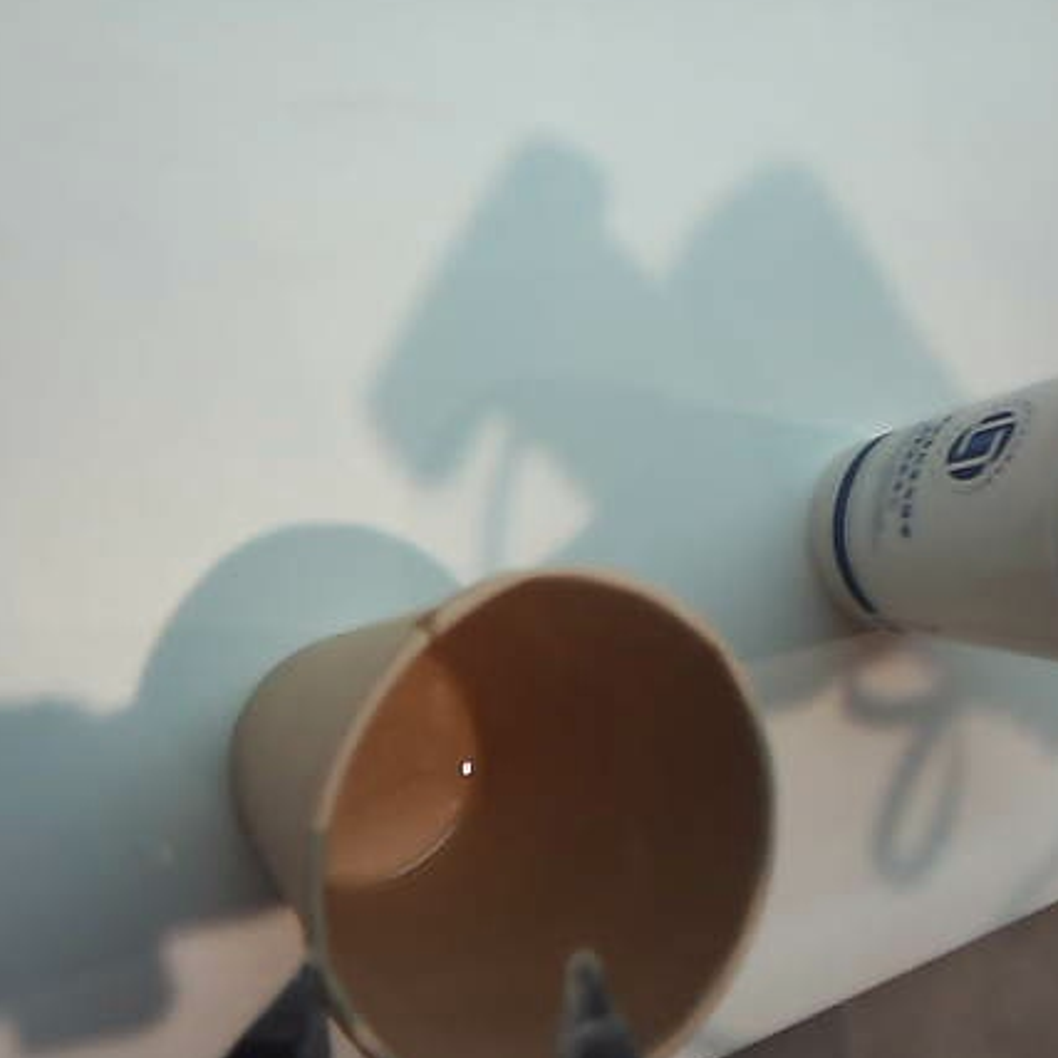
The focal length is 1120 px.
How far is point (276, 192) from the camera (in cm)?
23.4
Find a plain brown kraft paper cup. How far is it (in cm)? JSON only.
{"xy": [499, 781], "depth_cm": 24.1}
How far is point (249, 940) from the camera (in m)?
0.23
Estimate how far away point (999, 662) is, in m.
0.33
